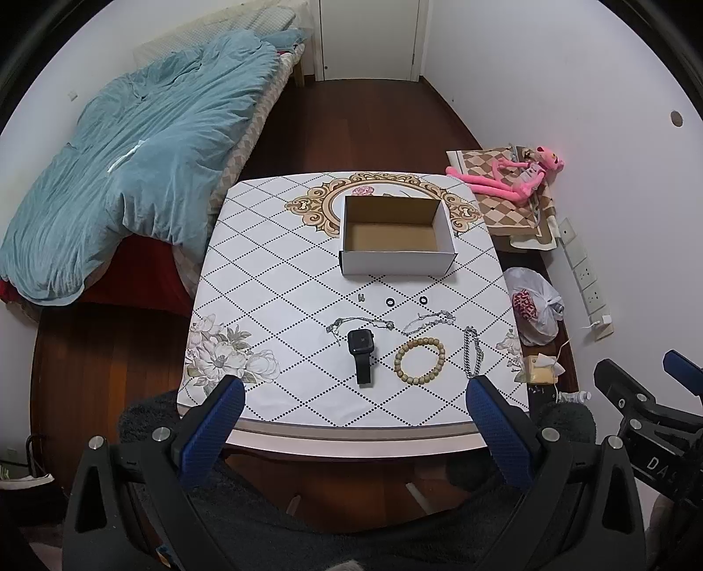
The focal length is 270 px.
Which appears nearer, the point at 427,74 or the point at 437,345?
the point at 437,345

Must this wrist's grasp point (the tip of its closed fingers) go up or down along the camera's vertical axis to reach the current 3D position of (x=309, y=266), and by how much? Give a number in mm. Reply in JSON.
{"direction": "up", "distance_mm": 89}

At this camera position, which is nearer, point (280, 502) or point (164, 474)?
point (164, 474)

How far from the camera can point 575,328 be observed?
0.716 m

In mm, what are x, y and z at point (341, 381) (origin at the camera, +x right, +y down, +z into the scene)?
(-18, 118, 375)

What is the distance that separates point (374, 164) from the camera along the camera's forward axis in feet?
4.079

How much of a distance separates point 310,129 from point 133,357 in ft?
5.074

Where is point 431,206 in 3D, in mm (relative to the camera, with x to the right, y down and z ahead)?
(140, -165, 450)

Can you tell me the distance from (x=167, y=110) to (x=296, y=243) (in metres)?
0.794

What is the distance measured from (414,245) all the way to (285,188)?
12.01 inches

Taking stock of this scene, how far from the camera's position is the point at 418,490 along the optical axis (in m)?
0.572

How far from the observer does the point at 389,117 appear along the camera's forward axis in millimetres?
1473

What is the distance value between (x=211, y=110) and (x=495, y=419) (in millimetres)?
832

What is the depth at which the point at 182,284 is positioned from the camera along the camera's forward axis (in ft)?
1.781

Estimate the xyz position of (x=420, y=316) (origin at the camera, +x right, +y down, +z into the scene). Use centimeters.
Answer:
(10.5, 2.9, 41.6)

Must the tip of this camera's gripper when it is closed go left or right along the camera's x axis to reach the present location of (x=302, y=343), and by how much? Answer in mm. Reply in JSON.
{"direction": "left", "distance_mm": 77}

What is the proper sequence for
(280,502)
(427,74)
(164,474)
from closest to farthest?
(164,474) < (280,502) < (427,74)

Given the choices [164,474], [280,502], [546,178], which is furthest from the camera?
[546,178]

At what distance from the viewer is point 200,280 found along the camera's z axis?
443mm

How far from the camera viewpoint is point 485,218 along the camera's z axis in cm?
81.5

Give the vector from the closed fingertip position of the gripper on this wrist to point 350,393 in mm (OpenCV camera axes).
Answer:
(-4, 100, 236)

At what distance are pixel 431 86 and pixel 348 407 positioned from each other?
2416mm

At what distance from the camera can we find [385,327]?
16.10 inches

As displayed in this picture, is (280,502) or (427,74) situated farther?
(427,74)

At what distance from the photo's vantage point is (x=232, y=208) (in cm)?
51.7

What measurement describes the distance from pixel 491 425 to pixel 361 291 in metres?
0.358

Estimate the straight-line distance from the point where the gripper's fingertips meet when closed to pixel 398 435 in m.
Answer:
0.270
